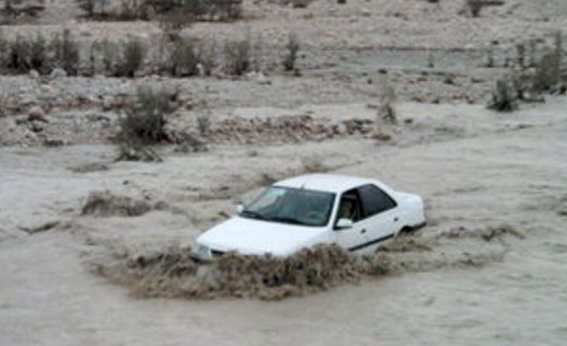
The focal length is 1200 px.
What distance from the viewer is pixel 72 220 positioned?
14.8 meters

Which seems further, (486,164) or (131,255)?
(486,164)

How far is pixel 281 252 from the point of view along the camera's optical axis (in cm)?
1164

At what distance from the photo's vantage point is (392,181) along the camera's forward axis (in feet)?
55.7

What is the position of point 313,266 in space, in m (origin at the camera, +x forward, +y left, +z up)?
(11.90, -0.30, -0.93)

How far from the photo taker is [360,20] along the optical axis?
113 feet

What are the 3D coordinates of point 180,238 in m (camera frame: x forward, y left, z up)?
(13.96, 1.21, -0.76)

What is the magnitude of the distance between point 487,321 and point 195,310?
278cm

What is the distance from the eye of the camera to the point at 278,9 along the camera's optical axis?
36552 mm

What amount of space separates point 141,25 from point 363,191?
70.1 feet

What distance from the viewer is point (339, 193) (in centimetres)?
1224

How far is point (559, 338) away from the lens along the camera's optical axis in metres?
11.0

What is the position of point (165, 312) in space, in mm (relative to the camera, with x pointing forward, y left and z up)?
(11576, 1141, -1358)

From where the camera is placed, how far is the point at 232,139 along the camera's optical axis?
20.1 m

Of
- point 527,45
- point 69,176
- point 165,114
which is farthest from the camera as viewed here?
point 527,45

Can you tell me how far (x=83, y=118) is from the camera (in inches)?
826

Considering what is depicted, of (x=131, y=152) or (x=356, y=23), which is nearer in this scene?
(x=131, y=152)

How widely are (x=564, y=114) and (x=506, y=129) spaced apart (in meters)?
2.51

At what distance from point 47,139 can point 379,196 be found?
7993 mm

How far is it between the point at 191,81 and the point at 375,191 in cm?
1282

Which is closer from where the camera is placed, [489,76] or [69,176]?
[69,176]

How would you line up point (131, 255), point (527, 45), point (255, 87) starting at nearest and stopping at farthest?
point (131, 255) < point (255, 87) < point (527, 45)

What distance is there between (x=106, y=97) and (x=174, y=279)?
1117cm
